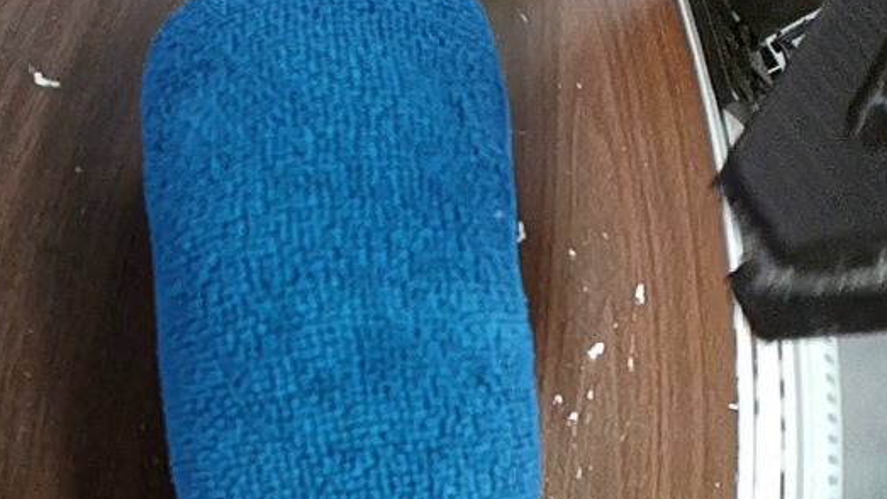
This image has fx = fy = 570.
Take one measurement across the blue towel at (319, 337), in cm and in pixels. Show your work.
Real span ≈ 4.5 cm
Edge pixels: (160, 350), (527, 321)
Span in the image = sqrt((527 - 160)^2 + (350 - 321)^2) = 368 px
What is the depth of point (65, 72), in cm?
10.4
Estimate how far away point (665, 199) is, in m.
0.194
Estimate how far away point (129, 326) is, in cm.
10.2
